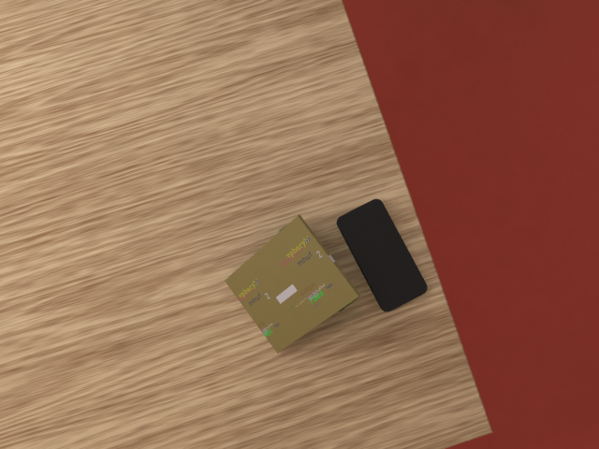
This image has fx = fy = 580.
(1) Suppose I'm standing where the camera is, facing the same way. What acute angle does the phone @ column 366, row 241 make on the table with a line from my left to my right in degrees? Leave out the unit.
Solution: 63
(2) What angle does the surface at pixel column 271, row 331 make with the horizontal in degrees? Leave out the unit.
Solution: 39
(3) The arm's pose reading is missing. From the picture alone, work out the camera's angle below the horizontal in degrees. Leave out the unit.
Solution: 83
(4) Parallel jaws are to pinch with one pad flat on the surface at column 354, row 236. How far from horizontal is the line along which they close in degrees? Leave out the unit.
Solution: 90
